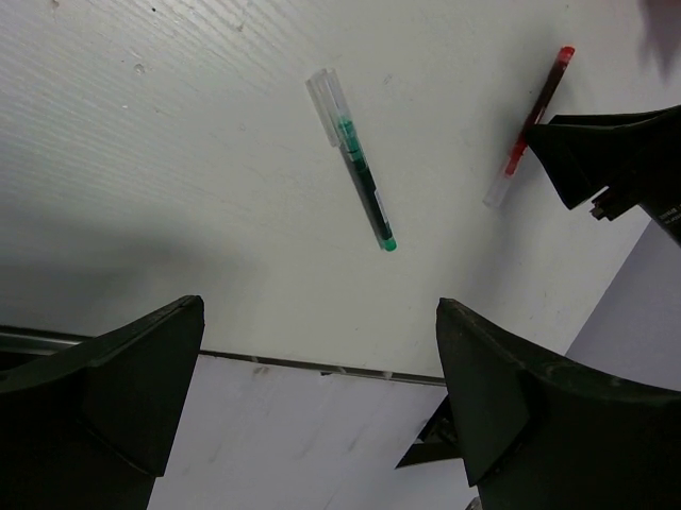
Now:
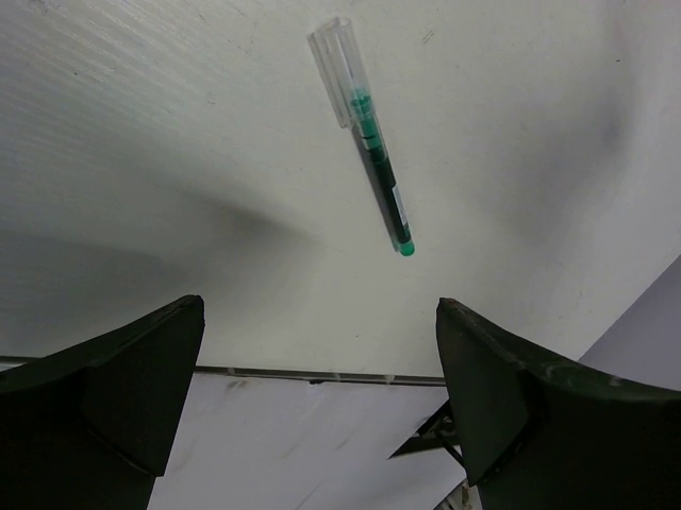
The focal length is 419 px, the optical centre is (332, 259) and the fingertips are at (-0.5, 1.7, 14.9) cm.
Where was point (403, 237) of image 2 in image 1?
[386, 234]
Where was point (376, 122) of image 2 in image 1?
[357, 140]
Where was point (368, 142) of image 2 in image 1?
[353, 156]
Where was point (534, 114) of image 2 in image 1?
[474, 133]
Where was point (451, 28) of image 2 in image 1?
[403, 72]
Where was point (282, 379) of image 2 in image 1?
[297, 368]
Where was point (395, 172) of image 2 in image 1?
[374, 178]
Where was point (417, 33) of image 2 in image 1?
[380, 77]
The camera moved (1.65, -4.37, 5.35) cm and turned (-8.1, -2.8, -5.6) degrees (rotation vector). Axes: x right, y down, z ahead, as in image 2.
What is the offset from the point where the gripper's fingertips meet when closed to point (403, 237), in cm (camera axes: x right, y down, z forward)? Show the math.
Same point in image 1: (386, 234)
Lens distortion: small
Corrected for the turn = (386, 234) rotated by (8.1, 2.8, 5.6) degrees = (413, 180)
Disparity in y = 180 - 237 = -57 px
Pixels from centre = 180 - 259 = -79 px
Depth = (focal length · move down - pixels from centre · move ahead) / disparity = (419 · (-4.37) - (-79) · 5.35) / (-57) = (-1831.03 - (-422.65)) / (-57) = -1408.38 / (-57) = 24.7 cm
Right of the camera = (x - centre x) · depth / focal length = (403 - 332) · 24.7 / 419 = 4.2 cm
Down from the camera = (y - centre y) · depth / focal length = (237 - 259) · 24.7 / 419 = -1.3 cm
From the fingertips = (right, down, depth) - fingertips = (4.2, -1.3, 24.7) - (-0.5, 1.7, 14.9) = (4.7, -3.0, 9.8) cm
Between the fingers? no
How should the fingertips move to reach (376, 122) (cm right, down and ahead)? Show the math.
Same point in image 1: (357, 140)
Lens distortion: small
Corrected for the turn = (357, 140) rotated by (8.1, 2.8, 5.6) degrees = (395, 76)
Disparity in y = 76 - 122 = -46 px
Pixels from centre = 76 - 259 = -183 px
Depth = (focal length · move down - pixels from centre · move ahead) / disparity = (419 · (-4.37) - (-183) · 5.35) / (-46) = (-1831.03 - (-979.05)) / (-46) = -851.98 / (-46) = 18.5 cm
Right of the camera = (x - centre x) · depth / focal length = (376 - 332) · 18.5 / 419 = 1.9 cm
Down from the camera = (y - centre y) · depth / focal length = (122 - 259) · 18.5 / 419 = -6.0 cm
From the fingertips = (right, down, depth) - fingertips = (1.9, -6.0, 18.5) - (-0.5, 1.7, 14.9) = (2.4, -7.7, 3.6) cm
Between the fingers? no
